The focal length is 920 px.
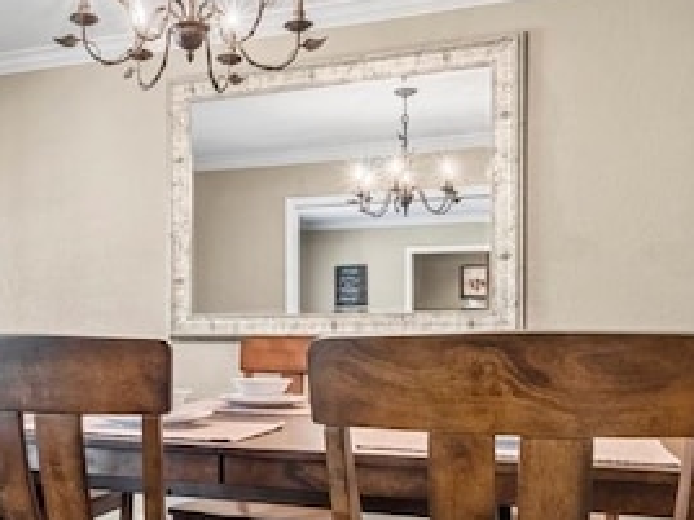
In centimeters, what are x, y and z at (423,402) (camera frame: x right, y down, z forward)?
(9, 17, 113)

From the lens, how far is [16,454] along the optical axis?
1383 millimetres

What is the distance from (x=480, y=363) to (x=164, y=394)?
1.51ft

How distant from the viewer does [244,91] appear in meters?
3.70

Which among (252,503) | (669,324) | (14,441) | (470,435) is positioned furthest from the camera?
(669,324)

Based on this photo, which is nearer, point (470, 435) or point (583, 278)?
point (470, 435)

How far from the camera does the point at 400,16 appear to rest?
3.60 metres

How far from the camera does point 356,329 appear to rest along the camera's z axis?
3.52m

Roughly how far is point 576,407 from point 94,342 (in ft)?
2.14

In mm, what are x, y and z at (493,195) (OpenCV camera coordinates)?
(495, -220, 3453)

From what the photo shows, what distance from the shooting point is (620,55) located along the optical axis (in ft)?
11.2

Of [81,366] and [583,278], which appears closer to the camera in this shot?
[81,366]

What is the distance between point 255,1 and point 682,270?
1780mm

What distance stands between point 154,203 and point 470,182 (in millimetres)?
1251

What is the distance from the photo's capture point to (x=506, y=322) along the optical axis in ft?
11.2

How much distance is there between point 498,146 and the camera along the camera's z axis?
346cm

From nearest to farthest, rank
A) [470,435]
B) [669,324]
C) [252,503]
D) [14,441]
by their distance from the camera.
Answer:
[470,435], [14,441], [252,503], [669,324]

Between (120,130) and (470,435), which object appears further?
(120,130)

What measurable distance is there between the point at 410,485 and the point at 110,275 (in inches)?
101

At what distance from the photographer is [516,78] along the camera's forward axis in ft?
11.3

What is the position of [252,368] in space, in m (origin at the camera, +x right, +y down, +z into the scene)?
(-0.32, 0.37, 3.11)

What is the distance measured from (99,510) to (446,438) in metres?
1.46

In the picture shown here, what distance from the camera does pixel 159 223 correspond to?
12.3 ft
